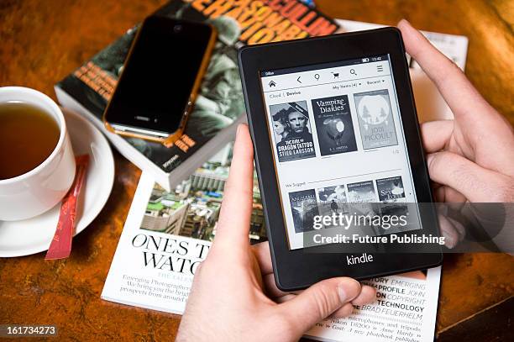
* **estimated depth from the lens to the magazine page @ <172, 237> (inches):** 25.6
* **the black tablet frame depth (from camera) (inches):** 23.7
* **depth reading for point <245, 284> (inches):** 21.9
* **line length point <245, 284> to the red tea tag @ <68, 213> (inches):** 6.4
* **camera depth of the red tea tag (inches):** 24.9
